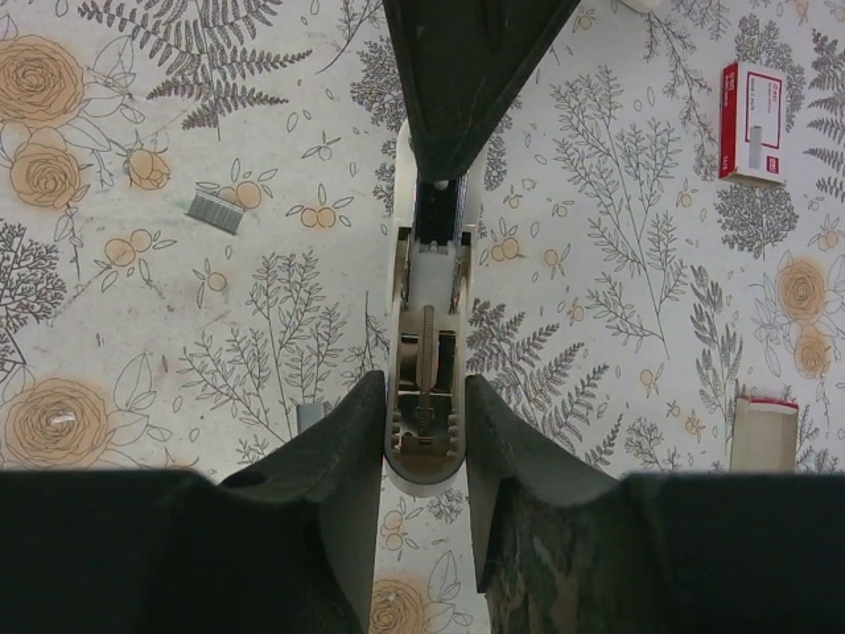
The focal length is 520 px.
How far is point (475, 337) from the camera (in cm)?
26.6
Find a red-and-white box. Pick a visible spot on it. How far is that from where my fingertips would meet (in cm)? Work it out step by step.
Where the fingertips would meet: pixel (424, 387), depth ≈ 14.9 cm
Red-and-white box: pixel (753, 89), depth ≈ 30.3 cm
Ahead = object depth − fingertip depth = 30.3 − 14.9 = 15.4 cm
Right of the fingertips ≈ 19.4 cm
Down from the fingertips ≈ -15.7 cm
Distance = √(ahead² + right² + down²) = √(15.4² + 19.4² + (-15.7)²) = 29.3 cm
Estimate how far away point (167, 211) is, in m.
0.231
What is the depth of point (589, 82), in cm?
29.0
